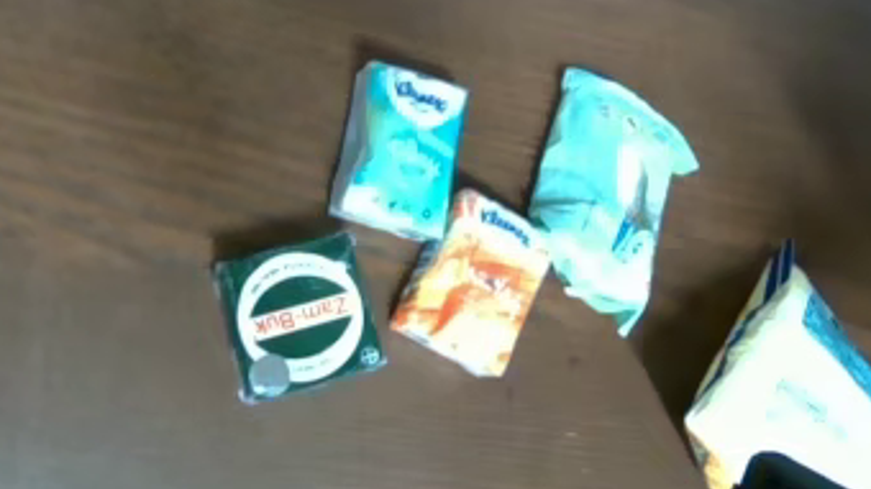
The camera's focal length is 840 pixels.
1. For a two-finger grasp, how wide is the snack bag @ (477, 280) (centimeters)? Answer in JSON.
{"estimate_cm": 5.4}
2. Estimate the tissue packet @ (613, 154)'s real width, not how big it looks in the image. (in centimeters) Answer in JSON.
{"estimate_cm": 6.0}
